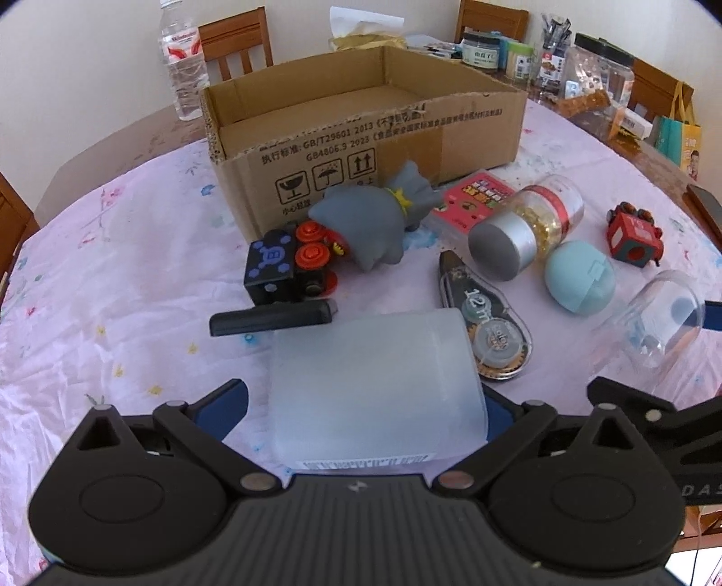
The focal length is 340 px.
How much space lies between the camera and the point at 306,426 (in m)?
0.118

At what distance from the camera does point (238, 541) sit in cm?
4.1

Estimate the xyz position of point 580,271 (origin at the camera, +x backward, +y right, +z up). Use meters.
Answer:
(-0.174, 0.137, 0.020)

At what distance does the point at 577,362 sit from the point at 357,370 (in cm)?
13.2

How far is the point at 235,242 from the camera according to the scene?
0.233 m

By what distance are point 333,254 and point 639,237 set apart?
0.227 meters

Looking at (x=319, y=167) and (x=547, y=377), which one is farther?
(x=319, y=167)

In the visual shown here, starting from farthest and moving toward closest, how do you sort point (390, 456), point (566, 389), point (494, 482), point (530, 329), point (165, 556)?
point (530, 329) > point (566, 389) > point (390, 456) > point (494, 482) > point (165, 556)

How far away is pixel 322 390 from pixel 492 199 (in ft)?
0.635

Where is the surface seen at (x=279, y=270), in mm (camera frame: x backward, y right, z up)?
(-178, -42, 18)

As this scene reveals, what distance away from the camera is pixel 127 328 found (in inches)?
7.43

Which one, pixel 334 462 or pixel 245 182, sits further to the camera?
pixel 245 182

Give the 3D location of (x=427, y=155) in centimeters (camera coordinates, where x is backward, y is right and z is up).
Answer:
(-22.4, 5.1, 10.7)

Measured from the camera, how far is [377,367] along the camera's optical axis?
128 millimetres

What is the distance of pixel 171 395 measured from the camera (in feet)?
0.536

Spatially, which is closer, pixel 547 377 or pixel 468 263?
pixel 547 377

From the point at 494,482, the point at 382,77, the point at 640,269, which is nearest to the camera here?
the point at 494,482

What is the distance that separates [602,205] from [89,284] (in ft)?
1.521

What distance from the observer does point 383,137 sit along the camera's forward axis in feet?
0.648

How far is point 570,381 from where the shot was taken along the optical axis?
0.511 feet

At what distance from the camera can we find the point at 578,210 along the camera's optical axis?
18.9 centimetres

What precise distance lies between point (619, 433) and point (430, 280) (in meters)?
0.147

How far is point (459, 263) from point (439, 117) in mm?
104
